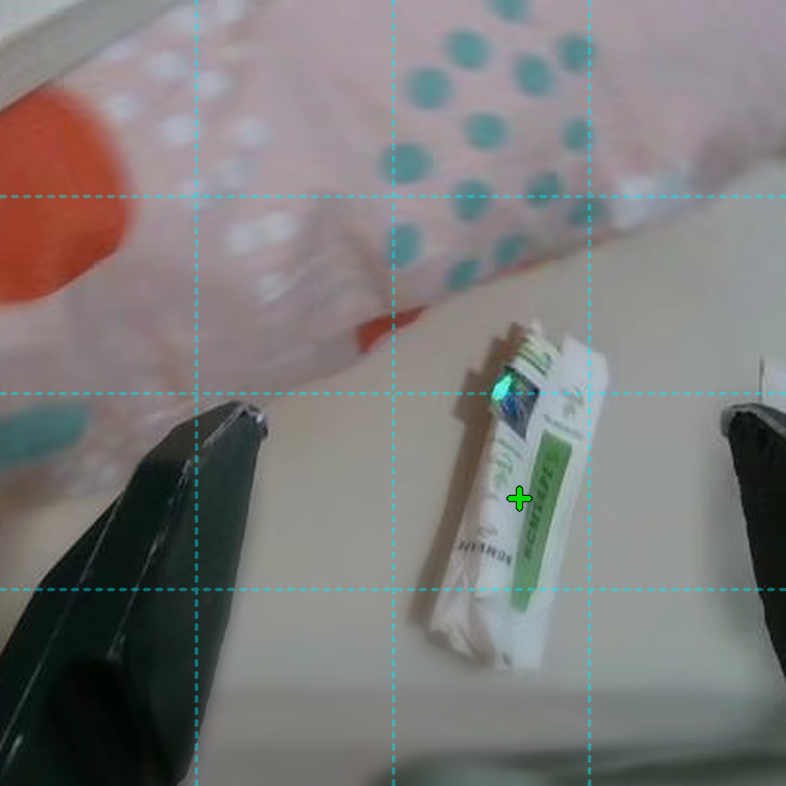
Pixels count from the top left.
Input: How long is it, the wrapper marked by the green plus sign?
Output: 0.157 m
